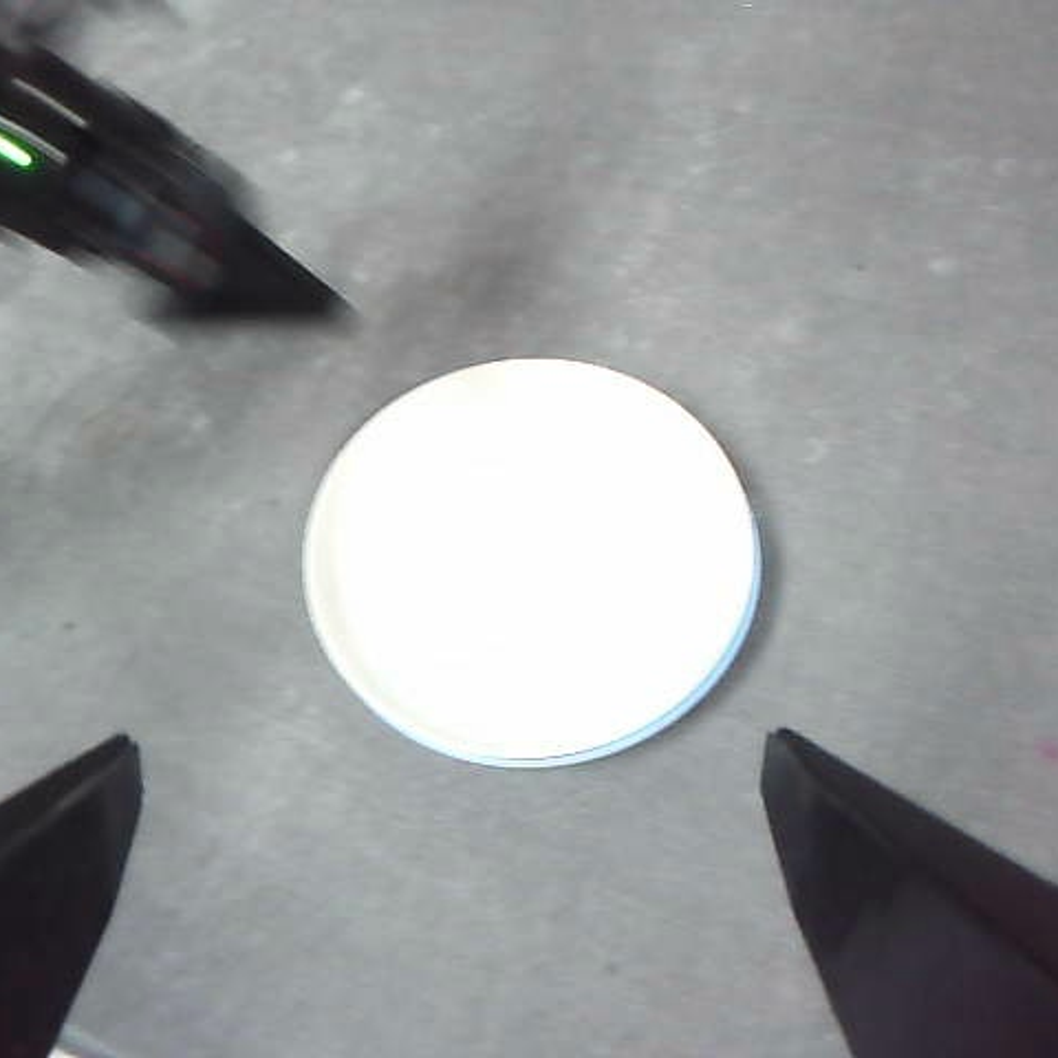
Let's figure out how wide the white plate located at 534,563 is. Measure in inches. Approximately 8.4 inches.
